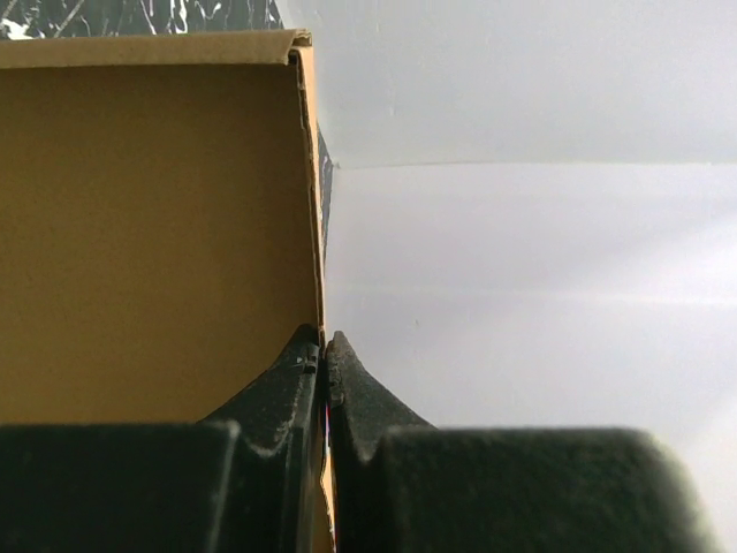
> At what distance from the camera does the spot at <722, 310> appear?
79.0 centimetres from the camera.
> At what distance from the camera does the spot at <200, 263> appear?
15.1 centimetres from the camera.
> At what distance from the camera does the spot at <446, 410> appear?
79.1 centimetres from the camera.
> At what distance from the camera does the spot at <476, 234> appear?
87.2 centimetres from the camera.
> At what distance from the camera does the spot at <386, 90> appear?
71.6 centimetres from the camera.
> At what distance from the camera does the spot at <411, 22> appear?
59.8 centimetres from the camera.
